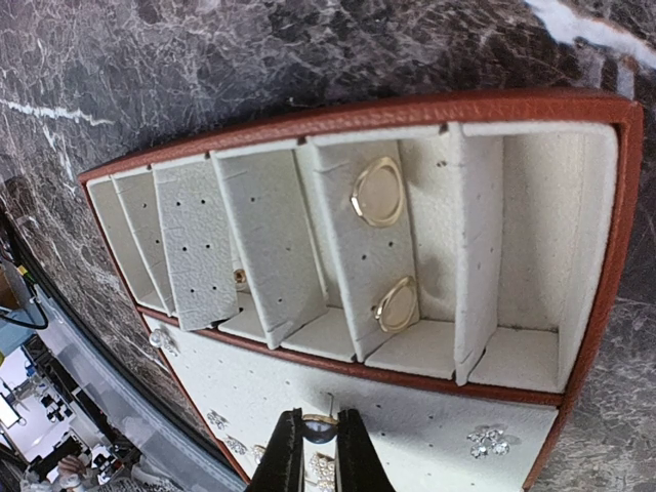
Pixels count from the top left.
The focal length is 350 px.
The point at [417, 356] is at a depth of 7.6 centimeters.
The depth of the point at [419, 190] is 7.3 centimeters.
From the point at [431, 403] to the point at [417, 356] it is 1.2 centimeters.
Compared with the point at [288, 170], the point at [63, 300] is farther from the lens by 22.7 centimeters.
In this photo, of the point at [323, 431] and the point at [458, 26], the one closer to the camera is the point at [458, 26].
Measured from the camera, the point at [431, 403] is 7.5 centimeters away.
